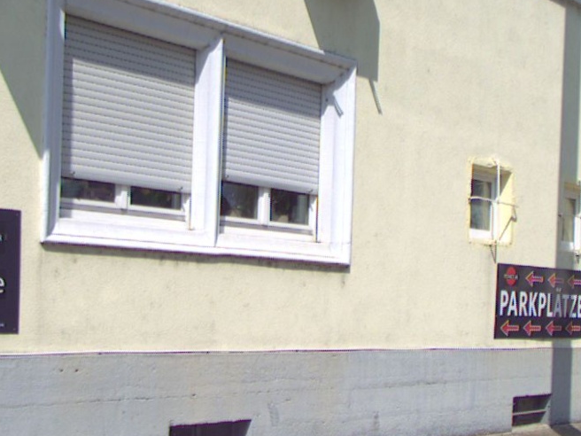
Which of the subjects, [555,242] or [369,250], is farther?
[555,242]

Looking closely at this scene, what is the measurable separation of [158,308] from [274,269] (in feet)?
4.04

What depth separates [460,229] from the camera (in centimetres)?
932

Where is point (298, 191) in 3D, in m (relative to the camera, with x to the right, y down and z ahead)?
(0.08, -0.23, 8.50)

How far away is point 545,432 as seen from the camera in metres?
9.79

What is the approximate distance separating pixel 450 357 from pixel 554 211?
264 centimetres

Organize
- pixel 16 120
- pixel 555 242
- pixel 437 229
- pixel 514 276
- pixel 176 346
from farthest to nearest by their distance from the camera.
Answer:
pixel 555 242 → pixel 514 276 → pixel 437 229 → pixel 176 346 → pixel 16 120

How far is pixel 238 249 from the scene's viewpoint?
718 cm

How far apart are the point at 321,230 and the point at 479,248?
222cm

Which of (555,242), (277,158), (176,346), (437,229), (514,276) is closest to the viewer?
(176,346)

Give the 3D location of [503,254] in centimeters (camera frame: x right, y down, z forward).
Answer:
(234, 41, 991)

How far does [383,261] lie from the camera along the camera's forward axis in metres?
8.49

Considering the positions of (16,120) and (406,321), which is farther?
(406,321)

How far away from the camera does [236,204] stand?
25.1 ft

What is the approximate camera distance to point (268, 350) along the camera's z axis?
7329mm

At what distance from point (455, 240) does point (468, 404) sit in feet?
5.46

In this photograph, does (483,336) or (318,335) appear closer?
(318,335)

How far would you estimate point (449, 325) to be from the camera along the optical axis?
915cm

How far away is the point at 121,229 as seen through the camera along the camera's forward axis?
6.50 m

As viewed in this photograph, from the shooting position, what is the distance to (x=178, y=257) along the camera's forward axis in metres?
6.78

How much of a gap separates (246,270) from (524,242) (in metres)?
4.18

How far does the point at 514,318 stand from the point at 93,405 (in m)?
5.42

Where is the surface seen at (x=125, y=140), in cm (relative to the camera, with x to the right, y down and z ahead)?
(-125, -56, 671)
